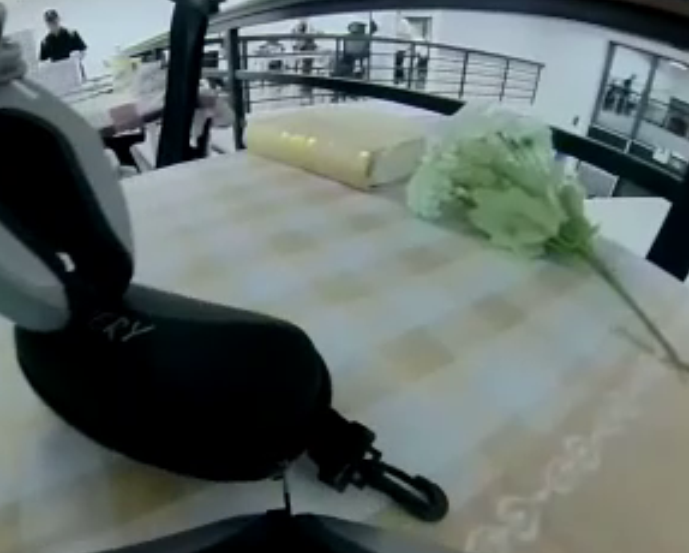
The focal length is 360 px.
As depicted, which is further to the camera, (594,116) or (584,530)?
(594,116)

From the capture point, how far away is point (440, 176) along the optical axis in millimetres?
305

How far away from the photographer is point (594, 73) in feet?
15.281

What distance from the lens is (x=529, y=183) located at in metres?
0.272

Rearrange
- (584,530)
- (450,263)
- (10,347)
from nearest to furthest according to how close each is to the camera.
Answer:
(584,530) → (10,347) → (450,263)

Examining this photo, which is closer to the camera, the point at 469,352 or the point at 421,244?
the point at 469,352

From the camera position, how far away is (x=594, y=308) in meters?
0.232

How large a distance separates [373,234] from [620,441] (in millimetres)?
220

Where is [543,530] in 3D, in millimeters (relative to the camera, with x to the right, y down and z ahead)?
(80, 94, 111)

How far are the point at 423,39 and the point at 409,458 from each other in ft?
20.894

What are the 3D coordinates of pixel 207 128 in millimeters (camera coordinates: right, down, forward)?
(-384, -437, 990)

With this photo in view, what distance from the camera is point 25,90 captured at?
121 millimetres

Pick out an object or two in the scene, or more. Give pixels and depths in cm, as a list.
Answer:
- black clip (390, 474): 12.6 cm
- case (183, 373): 9.9 cm

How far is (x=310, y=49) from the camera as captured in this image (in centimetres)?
414.2

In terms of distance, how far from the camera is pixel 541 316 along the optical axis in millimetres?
221

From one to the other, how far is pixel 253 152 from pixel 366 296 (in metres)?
0.341

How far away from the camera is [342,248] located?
0.276 meters

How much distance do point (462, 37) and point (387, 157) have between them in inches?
244.70
